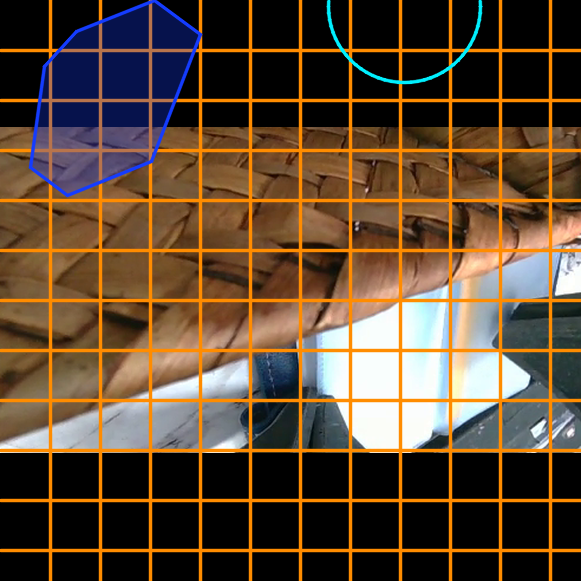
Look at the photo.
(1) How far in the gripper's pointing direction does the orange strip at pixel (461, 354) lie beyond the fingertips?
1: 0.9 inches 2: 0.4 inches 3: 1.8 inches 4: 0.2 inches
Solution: 3: 1.8 inches
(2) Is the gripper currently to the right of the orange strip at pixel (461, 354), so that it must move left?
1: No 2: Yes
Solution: 1: No
